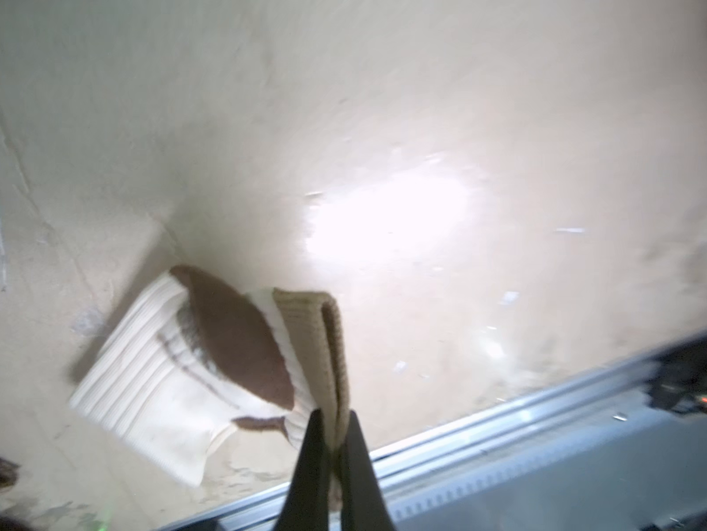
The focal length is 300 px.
<question>which one closer to camera, the spot at pixel (180, 287) or the spot at pixel (150, 39)?</question>
<answer>spot at pixel (150, 39)</answer>
<question>which one closer to camera, the spot at pixel (679, 205) or the spot at pixel (184, 125)?</question>
<answer>spot at pixel (184, 125)</answer>
<question>Judge whether the spot at pixel (577, 25) lies more than 7 inches away from the camera. Answer yes or no.</question>
<answer>no</answer>
<question>Taking depth into account, what's the distance between the spot at pixel (180, 287) and the spot at pixel (577, 25)? Use inches.</question>
<answer>7.4</answer>
<question>For this image, determine the depth of the spot at pixel (134, 145). Use inches.</question>
<answer>4.0</answer>
<question>Distance of the spot at pixel (340, 21) from camera < 2 inches? Answer yes or no.</question>
<answer>no</answer>
<question>So how far is the spot at pixel (184, 125) from the spot at pixel (150, 39)? Use inches.</question>
<answer>0.9</answer>
